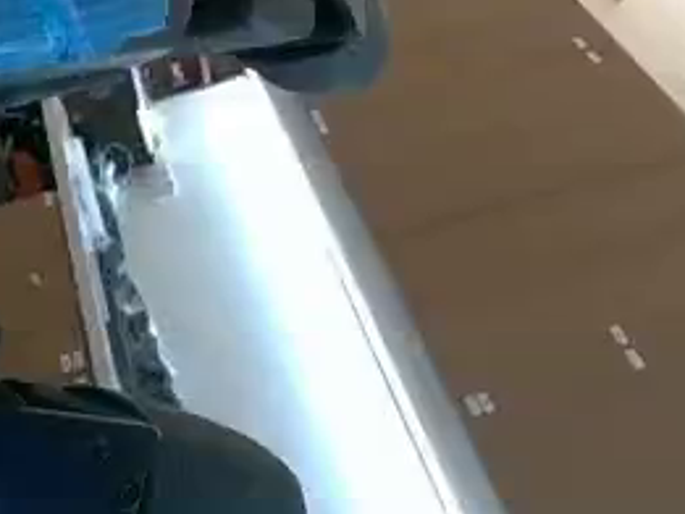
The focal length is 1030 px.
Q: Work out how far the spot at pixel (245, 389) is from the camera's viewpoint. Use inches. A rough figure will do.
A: Approximately 107 in
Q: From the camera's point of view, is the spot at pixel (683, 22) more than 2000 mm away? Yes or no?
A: Yes
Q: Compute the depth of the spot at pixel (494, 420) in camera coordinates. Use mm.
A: Approximately 2240 mm
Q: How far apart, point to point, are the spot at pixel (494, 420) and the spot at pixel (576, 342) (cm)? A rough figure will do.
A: Approximately 28 cm
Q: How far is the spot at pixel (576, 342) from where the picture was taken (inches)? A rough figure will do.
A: Approximately 93 in
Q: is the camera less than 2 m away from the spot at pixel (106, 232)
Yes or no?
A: No
